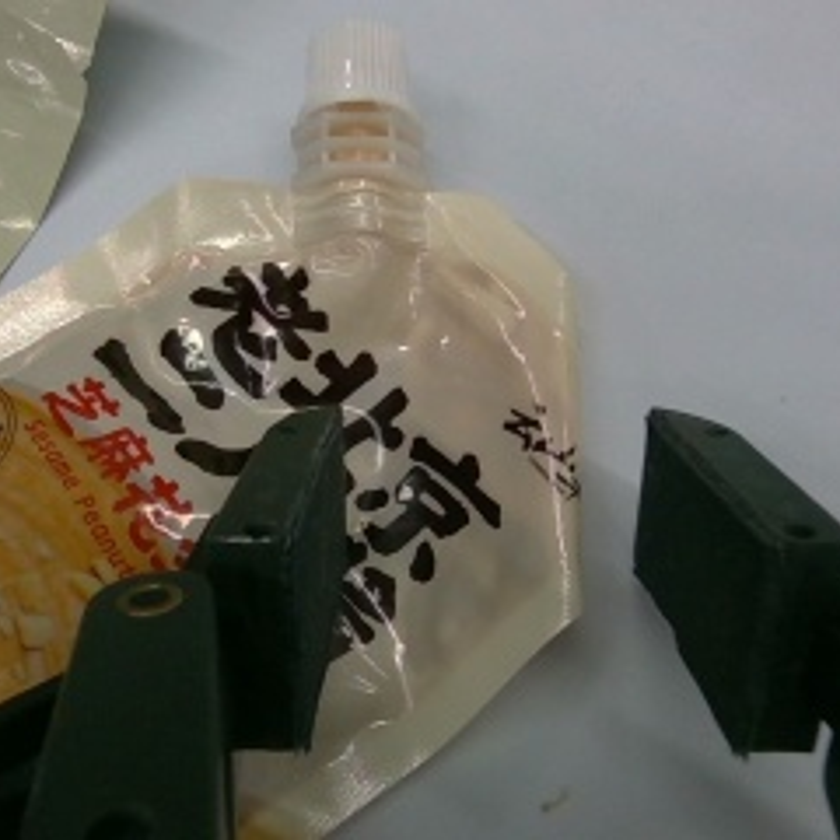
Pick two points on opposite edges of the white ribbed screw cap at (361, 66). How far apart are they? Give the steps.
True size ≈ 1.8 cm
Opposite edges: (310, 65), (405, 68)
Apparent size = sqrt((405 - 310)^2 + (68 - 65)^2) = 95 px
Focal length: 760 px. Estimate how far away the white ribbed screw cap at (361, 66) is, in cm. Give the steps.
Distance from the camera = focal length * true size / apparent size = 760 * 1.8 / 95 = 14.4 cm
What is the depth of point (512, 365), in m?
0.120
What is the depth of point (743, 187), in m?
0.142
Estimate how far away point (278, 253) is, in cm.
12.5
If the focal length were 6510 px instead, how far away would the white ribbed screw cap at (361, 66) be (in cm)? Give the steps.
Distance from the camera = focal length * true size / apparent size = 6510 * 1.8 / 95 = 123.3 cm
